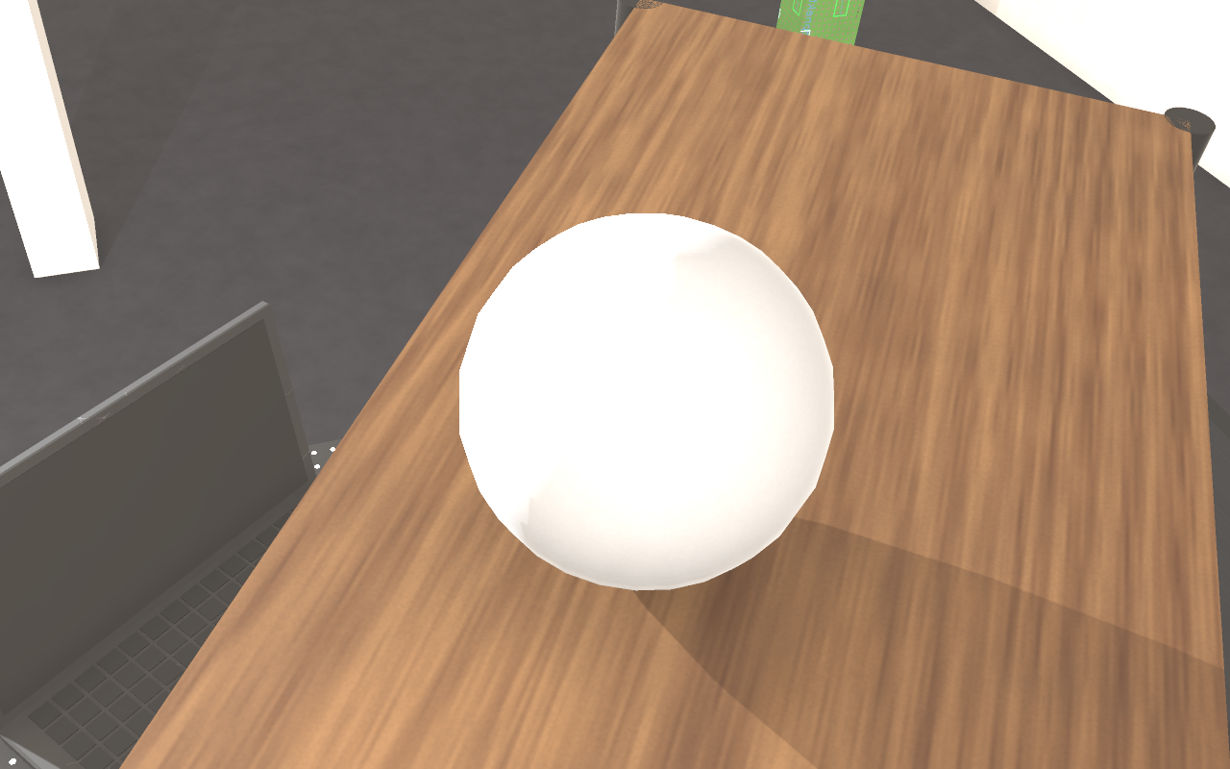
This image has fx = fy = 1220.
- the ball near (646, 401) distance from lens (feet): 0.6
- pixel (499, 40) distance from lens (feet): 10.9
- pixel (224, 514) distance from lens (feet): 3.2
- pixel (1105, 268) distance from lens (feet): 1.0
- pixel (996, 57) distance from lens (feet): 11.4
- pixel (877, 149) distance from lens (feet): 1.1
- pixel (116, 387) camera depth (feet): 7.5
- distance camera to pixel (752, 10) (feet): 11.7
